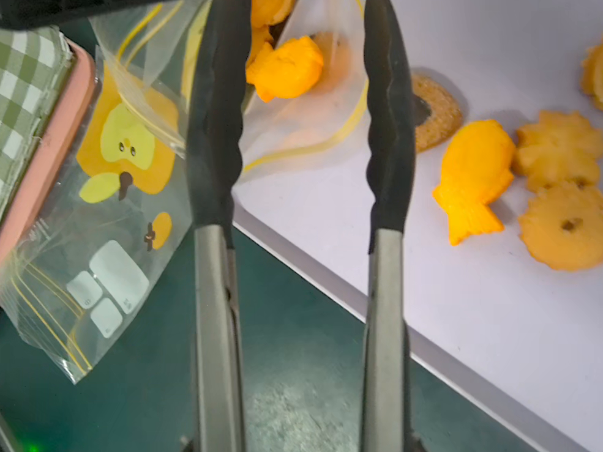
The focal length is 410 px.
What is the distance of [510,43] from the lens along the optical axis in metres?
0.23

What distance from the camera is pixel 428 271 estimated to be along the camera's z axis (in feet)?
0.78

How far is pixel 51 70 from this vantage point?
40.3cm

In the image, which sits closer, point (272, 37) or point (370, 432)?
point (370, 432)

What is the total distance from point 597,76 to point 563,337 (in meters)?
0.12

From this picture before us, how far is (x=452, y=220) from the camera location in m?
0.23

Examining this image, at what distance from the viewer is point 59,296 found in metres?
0.35

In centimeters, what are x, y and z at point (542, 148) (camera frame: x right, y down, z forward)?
(12.2, -3.7, 21.1)

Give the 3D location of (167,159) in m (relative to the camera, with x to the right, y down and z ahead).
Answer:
(-0.108, -0.050, 0.333)

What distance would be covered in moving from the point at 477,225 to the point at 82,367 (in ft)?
1.01

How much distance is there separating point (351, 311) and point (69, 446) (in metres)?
0.28

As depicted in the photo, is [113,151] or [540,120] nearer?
[540,120]

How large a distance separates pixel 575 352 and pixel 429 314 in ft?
0.23

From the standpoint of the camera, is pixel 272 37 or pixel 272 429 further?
pixel 272 37

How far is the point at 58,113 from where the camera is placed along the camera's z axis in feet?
1.32

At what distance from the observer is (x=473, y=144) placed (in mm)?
217

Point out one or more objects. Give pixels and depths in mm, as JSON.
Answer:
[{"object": "fish-shaped cookie", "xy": [472, 178], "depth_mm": 216}]

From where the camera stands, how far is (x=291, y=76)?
0.27 m
